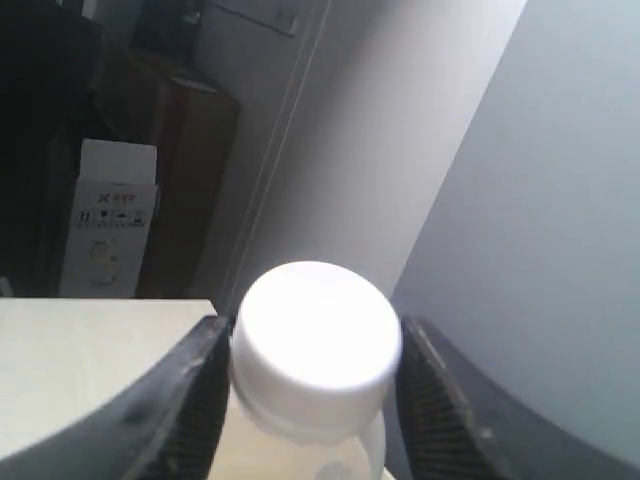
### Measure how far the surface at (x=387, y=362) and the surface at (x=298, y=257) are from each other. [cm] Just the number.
121.6

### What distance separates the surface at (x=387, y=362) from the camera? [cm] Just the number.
10.0

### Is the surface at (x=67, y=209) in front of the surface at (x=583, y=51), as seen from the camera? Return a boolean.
False

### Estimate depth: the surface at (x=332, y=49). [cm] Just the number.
129.0

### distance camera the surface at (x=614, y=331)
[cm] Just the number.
61.6

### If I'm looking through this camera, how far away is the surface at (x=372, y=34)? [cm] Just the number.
116.4

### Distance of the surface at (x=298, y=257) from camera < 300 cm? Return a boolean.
True

